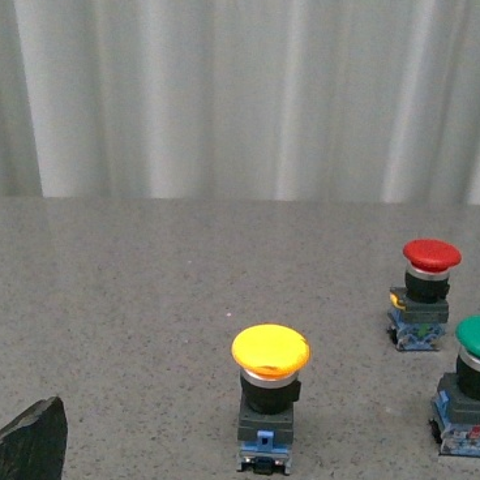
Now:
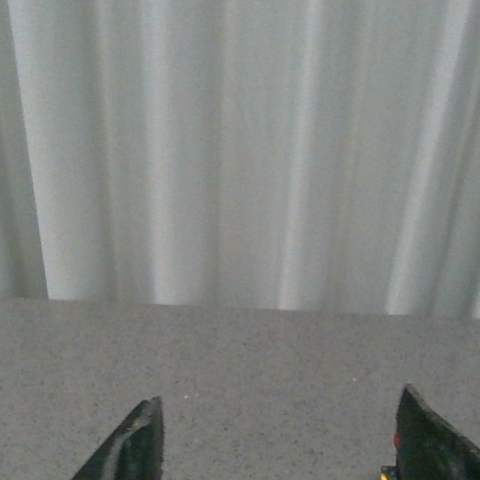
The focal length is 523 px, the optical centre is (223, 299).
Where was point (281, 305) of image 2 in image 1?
[278, 196]
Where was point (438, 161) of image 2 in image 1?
[434, 37]
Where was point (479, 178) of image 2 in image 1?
[474, 57]
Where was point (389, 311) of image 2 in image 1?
[385, 199]
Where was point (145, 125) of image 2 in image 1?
[137, 4]
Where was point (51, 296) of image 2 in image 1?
[45, 194]
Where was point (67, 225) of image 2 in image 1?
[59, 116]
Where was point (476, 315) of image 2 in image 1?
[471, 201]
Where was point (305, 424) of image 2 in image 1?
[309, 283]
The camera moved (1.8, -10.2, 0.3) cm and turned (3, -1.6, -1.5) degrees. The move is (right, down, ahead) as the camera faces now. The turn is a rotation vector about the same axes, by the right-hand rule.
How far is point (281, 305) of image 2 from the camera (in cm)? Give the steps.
In image 1: (278, 196)
Lens distortion: small
Without the rotation = (278, 196) rotated by (-3, 1.6, 1.5) degrees = (295, 226)
Parallax in y = 226 - 305 = -79 px
Pixels from centre = 226 - 299 = -73 px
Depth = (focal length * move down - pixels from centre * move ahead) / parallax = (523 * (-10.2) - (-73) * 0.3) / (-79) = (-5334.6 - (-21.9)) / (-79) = -5312.7 / (-79) = 67.2 cm
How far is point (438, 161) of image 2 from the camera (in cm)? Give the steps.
In image 1: (434, 37)
Lens distortion: small
Without the rotation = (434, 37) rotated by (-3, 1.6, 1.5) degrees = (452, 73)
Parallax in y = 73 - 161 = -88 px
Pixels from centre = 73 - 299 = -226 px
Depth = (focal length * move down - pixels from centre * move ahead) / parallax = (523 * (-10.2) - (-226) * 0.3) / (-88) = (-5334.6 - (-67.8)) / (-88) = -5266.8 / (-88) = 59.9 cm
